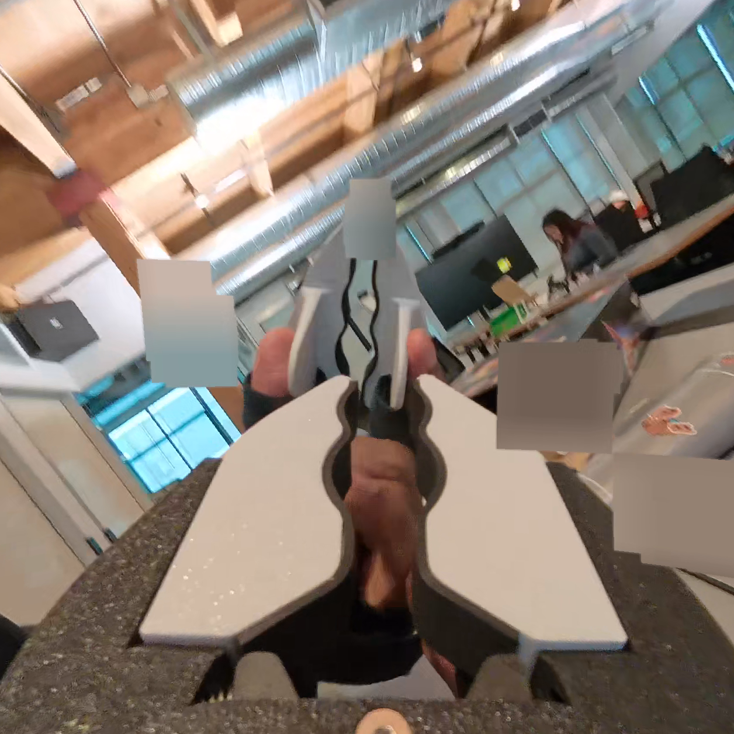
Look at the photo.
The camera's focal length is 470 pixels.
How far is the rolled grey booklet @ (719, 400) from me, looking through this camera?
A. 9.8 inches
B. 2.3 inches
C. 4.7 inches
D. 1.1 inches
A
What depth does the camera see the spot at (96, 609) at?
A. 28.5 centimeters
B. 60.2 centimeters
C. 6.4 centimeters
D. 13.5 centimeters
C
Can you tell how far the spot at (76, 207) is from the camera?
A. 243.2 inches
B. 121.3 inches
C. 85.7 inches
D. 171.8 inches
B
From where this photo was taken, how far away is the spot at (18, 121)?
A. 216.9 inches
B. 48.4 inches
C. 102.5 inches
C
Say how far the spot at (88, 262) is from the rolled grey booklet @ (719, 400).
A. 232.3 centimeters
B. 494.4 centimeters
B
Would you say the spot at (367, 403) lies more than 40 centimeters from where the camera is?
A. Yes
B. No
B
